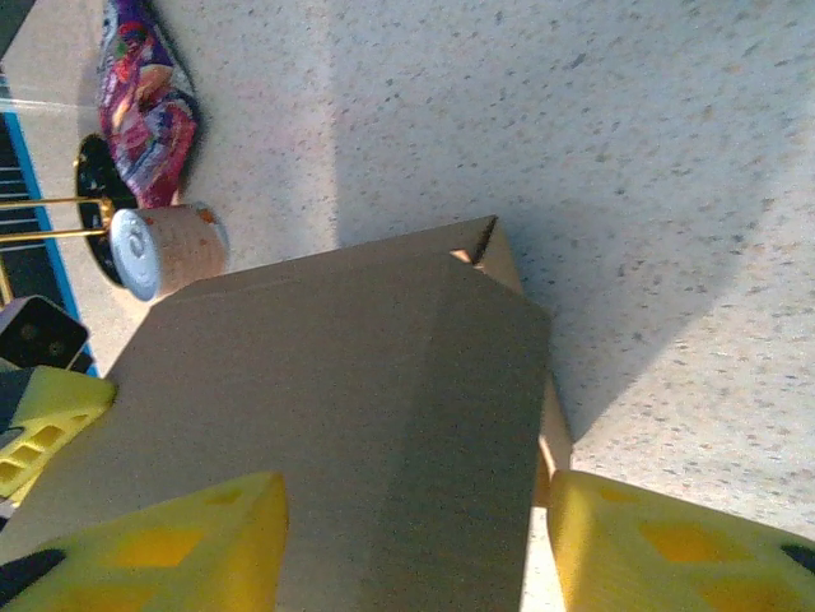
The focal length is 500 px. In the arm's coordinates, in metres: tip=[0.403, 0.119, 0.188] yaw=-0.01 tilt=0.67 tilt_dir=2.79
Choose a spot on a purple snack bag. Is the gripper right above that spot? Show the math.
Purple snack bag: pixel (144, 115)
Where the gripper would land: (644, 309)
Error right in the image ≈ -0.355 m
Error up in the image ≈ 0.111 m
Image right, in the arm's axes = (cos(yaw), sin(yaw)) = (cos(-0.01), sin(-0.01)) = (1.000, -0.010)
Image up, in the arm's axes = (-sin(yaw), cos(yaw)) = (0.010, 1.000)
Move = error right * image right + error up * image up = -0.355 * (1.000, -0.010) + 0.111 * (0.010, 1.000) = (-0.354, 0.115) m
New position = tip + move = (0.403, 0.119) + (-0.354, 0.115) = (0.049, 0.234) m
Length of the move = sqrt((-0.354)^2 + 0.115^2) = 0.372 m
Lined up (within 0.02 m)? 0.372 >= 0.02, so no
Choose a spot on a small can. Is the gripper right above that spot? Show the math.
Small can: pixel (166, 250)
Where the gripper would land: (644, 309)
Error right in the image ≈ -0.329 m
Error up in the image ≈ 0.011 m
Image right, in the arm's axes = (cos(yaw), sin(yaw)) = (cos(-0.01), sin(-0.01)) = (1.000, -0.010)
Image up, in the arm's axes = (-sin(yaw), cos(yaw)) = (0.010, 1.000)
Move = error right * image right + error up * image up = -0.329 * (1.000, -0.010) + 0.011 * (0.010, 1.000) = (-0.329, 0.014) m
New position = tip + move = (0.403, 0.119) + (-0.329, 0.014) = (0.074, 0.133) m
Length of the move = sqrt((-0.329)^2 + 0.014^2) = 0.329 m
Lined up (within 0.02 m)? 0.329 >= 0.02, so no
